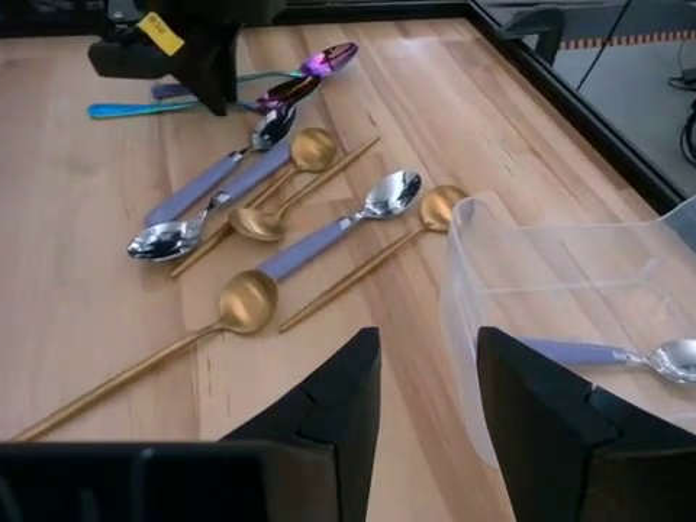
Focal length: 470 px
Need to align with the silver spoon at (695, 361): what's my horizontal and vertical correction (inches)? No need to be exact. Write numbers in words. Right seven inches and down four inches
Along the viewing direction, how far away is the silver spoon at (695, 361) (inches)? No need to be exact. Write numbers in words. Eleven inches
How far does the iridescent spoon at (328, 60) lie from the point of view of this shot (inches)? No need to be exact. Write numbers in words. Eighteen inches
On which side, left or right, of the fingers is the iridescent spoon at (328, 60)? Left
In the hand cam, gripper up or down to aim squarely at the iridescent spoon at (328, 60)? Up
